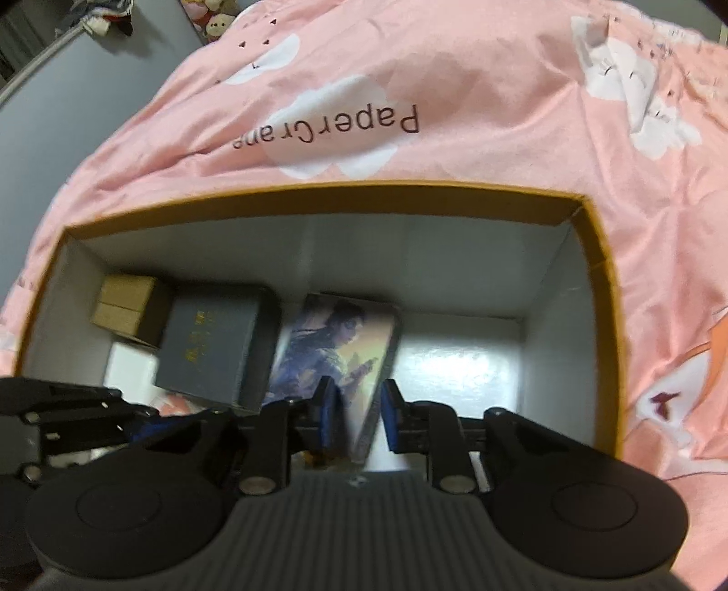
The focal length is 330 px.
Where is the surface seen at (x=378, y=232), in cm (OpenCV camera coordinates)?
(0.8, -2.9, 13.3)

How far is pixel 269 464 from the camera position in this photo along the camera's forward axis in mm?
64

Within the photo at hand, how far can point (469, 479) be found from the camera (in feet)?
0.184

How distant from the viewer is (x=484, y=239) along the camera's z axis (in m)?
0.122

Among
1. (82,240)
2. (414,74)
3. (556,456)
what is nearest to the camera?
(556,456)

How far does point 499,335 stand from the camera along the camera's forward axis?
0.598 ft

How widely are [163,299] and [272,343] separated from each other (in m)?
0.085

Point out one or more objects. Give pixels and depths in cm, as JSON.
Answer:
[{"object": "picture card box", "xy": [336, 359], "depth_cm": 17.8}, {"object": "gold box", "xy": [128, 302], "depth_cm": 19.6}, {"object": "black box", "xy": [214, 346], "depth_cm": 19.4}, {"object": "pink quilt", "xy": [409, 91], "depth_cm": 22.2}]

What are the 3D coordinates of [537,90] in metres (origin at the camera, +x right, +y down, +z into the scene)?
(0.134, -0.161, 0.191)

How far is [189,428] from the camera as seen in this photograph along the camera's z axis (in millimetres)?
76

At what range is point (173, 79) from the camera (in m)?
0.400

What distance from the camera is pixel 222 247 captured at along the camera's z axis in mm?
166

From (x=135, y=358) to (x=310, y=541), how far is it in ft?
0.756

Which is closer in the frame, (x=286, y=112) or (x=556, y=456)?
(x=556, y=456)

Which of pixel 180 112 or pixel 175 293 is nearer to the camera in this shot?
pixel 175 293

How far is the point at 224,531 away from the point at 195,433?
4.2cm

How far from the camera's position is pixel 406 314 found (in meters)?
0.201

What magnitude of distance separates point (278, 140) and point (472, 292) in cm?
21.8
